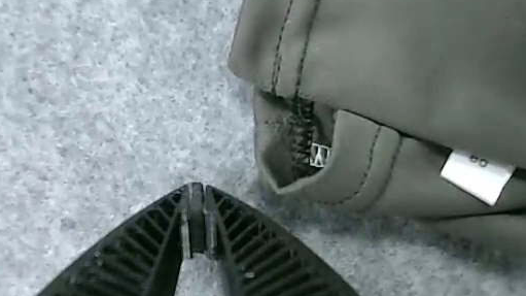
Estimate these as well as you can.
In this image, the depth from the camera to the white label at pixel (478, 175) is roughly 5in.
